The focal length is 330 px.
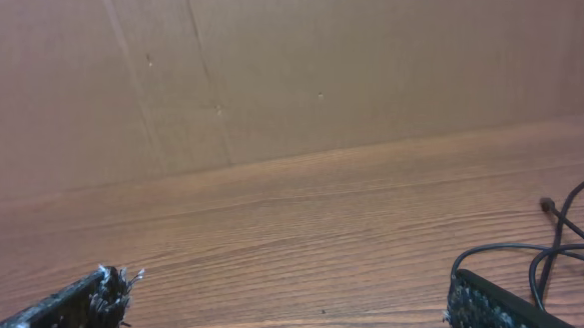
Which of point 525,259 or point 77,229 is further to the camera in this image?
point 77,229

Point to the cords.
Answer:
(575,242)

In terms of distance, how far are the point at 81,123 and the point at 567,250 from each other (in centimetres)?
77.1

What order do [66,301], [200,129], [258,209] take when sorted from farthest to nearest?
1. [200,129]
2. [258,209]
3. [66,301]

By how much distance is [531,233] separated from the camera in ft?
1.121

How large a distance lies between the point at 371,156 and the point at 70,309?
54.4cm

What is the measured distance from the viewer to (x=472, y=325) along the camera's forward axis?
84 millimetres

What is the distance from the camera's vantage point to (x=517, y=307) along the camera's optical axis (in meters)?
0.070

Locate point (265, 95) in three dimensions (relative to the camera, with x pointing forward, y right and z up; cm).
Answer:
(59.8, -4.7, 12.6)

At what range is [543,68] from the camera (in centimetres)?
55.6

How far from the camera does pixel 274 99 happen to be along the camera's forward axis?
0.601 metres

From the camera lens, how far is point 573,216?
353 mm

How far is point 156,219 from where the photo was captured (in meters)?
0.517

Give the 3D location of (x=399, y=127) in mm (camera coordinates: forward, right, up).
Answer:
(613, 202, 69)

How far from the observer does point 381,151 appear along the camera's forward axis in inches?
23.33

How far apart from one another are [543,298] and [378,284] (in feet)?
0.450

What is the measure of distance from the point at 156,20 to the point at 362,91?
1.237 ft

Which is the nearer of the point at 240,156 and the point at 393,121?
the point at 393,121
